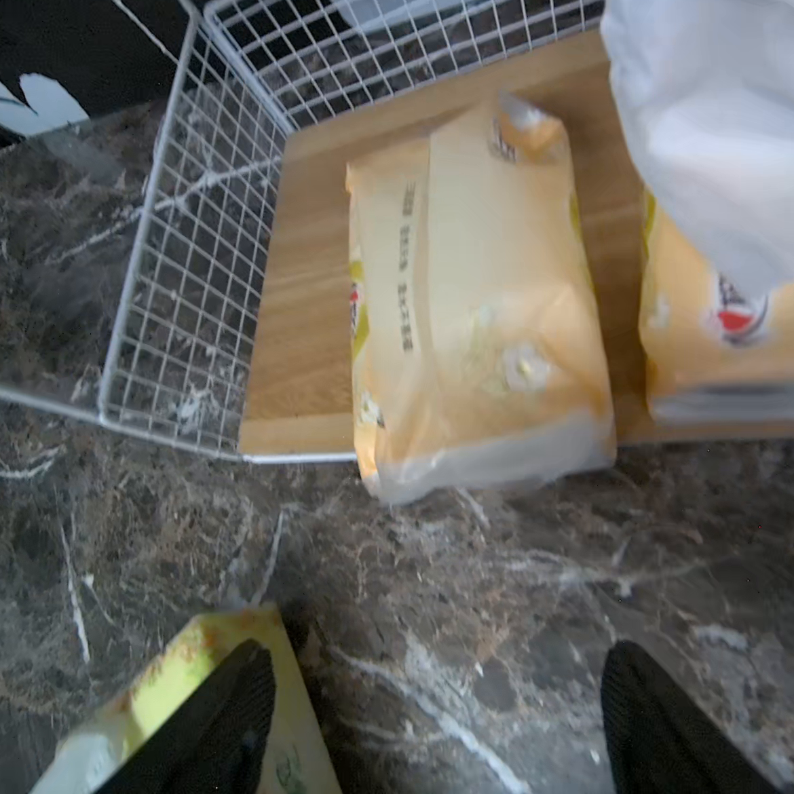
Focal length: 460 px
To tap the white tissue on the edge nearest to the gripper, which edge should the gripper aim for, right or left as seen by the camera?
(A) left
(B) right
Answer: (A)
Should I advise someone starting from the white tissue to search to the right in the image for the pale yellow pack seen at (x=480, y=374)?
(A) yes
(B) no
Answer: (B)
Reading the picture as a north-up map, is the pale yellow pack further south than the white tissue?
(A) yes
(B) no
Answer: (A)
